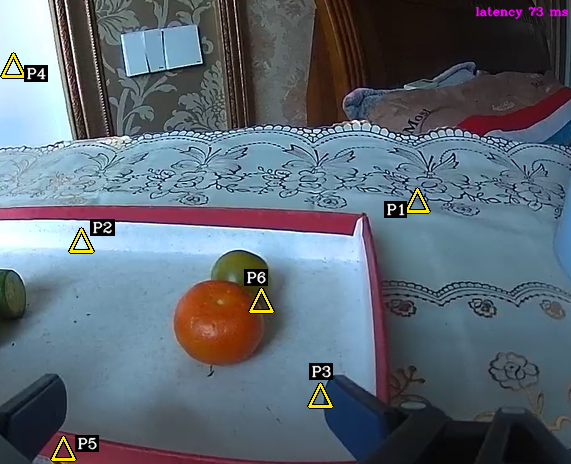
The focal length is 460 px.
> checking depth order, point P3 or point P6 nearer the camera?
point P3
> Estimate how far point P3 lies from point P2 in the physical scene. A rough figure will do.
22 centimetres
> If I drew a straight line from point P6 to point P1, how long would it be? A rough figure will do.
21 centimetres
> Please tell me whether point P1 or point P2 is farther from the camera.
point P1
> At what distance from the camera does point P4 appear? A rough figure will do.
72 centimetres
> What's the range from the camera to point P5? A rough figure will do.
15 centimetres
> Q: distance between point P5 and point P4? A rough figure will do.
82 centimetres
